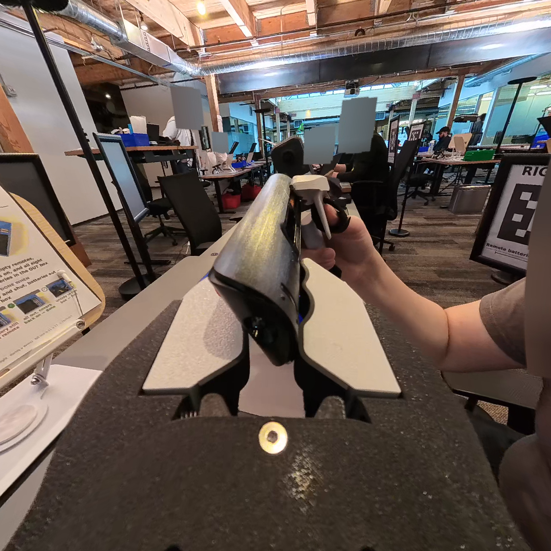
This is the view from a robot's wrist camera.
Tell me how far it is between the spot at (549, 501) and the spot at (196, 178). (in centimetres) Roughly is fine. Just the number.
187
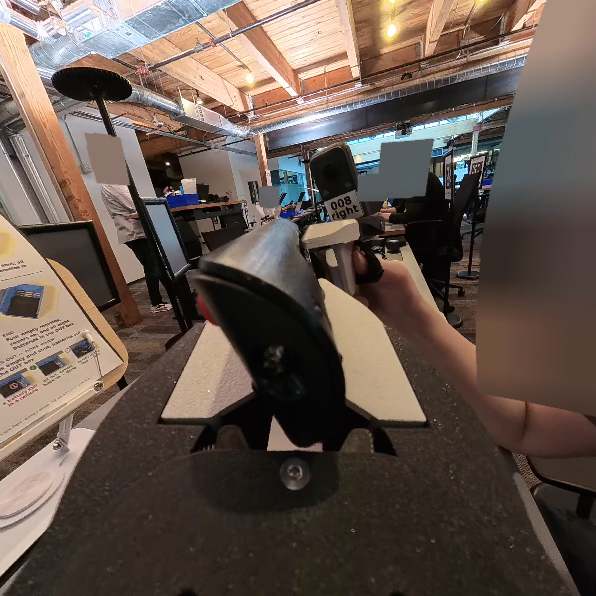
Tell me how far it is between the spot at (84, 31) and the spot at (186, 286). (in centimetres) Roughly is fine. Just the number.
229
